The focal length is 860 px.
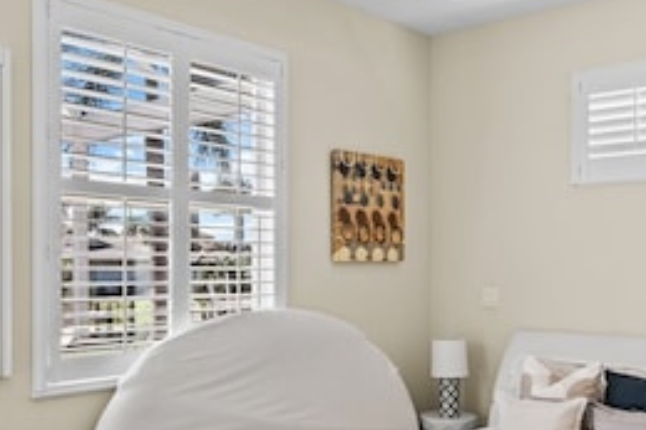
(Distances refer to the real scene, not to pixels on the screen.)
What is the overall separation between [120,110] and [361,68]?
1.60 meters

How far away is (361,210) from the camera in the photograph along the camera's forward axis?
4605 mm

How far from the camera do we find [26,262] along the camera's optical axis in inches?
126

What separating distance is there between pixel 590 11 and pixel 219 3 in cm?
192

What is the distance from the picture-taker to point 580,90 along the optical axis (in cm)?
444

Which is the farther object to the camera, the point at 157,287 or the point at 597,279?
the point at 597,279

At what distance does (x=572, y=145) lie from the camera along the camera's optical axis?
14.7 ft

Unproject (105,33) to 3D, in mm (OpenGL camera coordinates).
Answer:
(-863, 723, -3456)

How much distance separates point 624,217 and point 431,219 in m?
1.20

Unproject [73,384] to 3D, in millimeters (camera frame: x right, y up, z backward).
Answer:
(-954, -648, -3328)

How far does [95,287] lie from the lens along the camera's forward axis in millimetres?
3416

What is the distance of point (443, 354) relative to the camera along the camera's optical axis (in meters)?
4.60

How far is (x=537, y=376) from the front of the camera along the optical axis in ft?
12.6

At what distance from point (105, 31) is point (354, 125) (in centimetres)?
158

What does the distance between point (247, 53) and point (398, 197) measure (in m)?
1.32

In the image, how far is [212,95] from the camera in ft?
12.8

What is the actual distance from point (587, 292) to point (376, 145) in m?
1.37

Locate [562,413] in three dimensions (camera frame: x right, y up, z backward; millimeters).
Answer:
(986, -815, -3506)

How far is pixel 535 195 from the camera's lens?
4615mm

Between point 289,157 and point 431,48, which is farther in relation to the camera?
point 431,48

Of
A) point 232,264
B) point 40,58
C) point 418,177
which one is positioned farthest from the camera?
point 418,177

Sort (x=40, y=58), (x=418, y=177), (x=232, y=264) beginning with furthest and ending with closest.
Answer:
(x=418, y=177), (x=232, y=264), (x=40, y=58)
